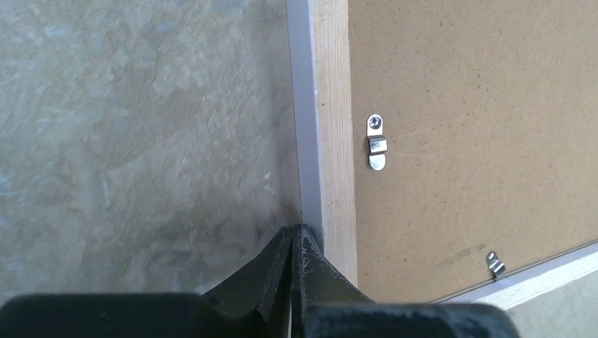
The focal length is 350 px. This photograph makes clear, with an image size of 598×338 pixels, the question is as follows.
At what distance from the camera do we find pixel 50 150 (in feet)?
0.371

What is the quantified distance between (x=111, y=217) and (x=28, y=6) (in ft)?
0.222

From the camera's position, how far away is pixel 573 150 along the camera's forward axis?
0.692 feet

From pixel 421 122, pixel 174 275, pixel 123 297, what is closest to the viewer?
pixel 123 297

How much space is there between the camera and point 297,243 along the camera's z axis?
0.119 m

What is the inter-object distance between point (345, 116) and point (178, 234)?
79 mm

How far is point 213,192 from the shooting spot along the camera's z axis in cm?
13.5

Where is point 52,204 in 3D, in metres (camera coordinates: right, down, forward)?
(-0.080, 0.011, 0.116)

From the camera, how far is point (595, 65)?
20.2 centimetres

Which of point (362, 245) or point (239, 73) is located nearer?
point (239, 73)

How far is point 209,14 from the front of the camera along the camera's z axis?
0.124 meters

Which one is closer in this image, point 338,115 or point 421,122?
point 338,115

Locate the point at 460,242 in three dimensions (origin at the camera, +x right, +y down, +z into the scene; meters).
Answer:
(0.090, 0.041, 0.190)

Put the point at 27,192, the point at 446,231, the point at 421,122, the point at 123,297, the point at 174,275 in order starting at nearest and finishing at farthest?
the point at 123,297 < the point at 27,192 < the point at 174,275 < the point at 421,122 < the point at 446,231

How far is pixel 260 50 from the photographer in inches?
5.21

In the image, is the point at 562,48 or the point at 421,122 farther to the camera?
the point at 562,48

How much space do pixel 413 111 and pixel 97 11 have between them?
0.418ft

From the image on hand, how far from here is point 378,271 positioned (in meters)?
0.171

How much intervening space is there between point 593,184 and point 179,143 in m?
0.262

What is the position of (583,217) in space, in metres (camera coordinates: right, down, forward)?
(0.196, 0.034, 0.231)

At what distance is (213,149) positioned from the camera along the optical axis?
5.21 inches

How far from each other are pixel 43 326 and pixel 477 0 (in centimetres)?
19.2
